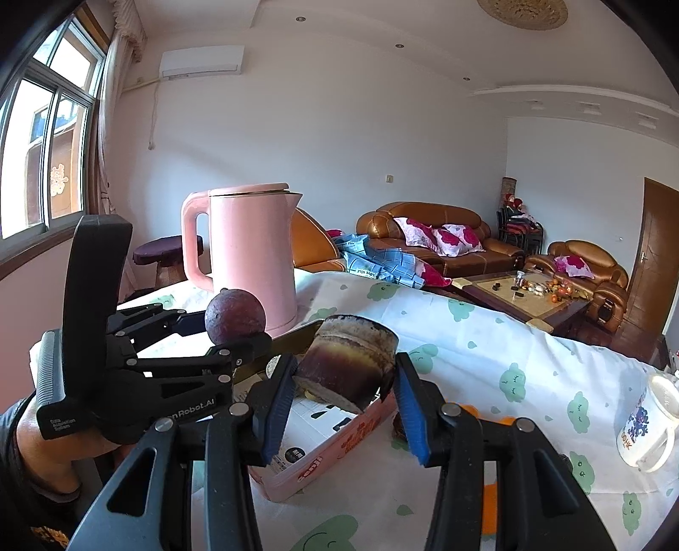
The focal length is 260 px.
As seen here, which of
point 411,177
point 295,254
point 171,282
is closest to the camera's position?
point 295,254

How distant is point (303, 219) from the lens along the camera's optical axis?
56.03 inches

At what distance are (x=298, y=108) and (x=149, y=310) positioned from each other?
2642 millimetres

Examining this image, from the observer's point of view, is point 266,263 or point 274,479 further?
point 266,263

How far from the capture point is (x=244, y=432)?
6.7 centimetres

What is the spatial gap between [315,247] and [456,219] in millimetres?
2409

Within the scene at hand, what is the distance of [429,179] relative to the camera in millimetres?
2976

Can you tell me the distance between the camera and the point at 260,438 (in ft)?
0.21

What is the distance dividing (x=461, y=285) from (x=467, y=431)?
168.6 cm

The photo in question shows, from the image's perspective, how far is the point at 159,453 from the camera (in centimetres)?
4.8

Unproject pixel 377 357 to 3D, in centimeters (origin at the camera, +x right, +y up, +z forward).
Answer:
(1.4, -2.6, 10.3)

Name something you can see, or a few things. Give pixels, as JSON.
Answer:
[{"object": "white printed mug", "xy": [649, 424]}]

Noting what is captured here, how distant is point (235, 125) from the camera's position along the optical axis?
6.207 feet

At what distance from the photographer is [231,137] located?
1921 millimetres

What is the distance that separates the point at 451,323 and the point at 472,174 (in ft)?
12.60

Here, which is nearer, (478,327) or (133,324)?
(133,324)

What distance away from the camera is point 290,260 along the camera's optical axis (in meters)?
0.40

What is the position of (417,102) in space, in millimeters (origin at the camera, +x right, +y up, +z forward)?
(929, 2367, 2517)
